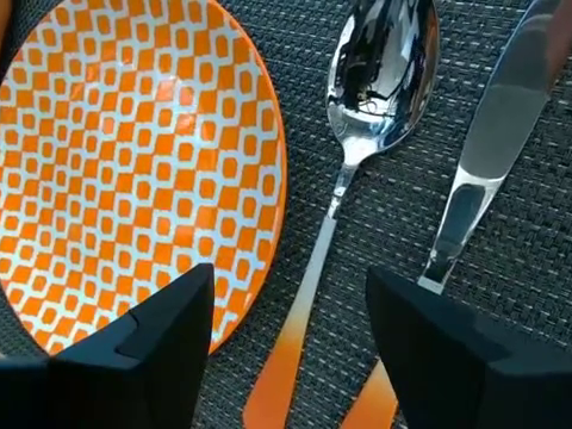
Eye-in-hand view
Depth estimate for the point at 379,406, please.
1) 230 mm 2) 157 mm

2

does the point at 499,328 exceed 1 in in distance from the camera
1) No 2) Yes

2

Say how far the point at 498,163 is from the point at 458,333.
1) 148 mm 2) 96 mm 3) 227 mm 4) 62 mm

2

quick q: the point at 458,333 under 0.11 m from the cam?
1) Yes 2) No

1

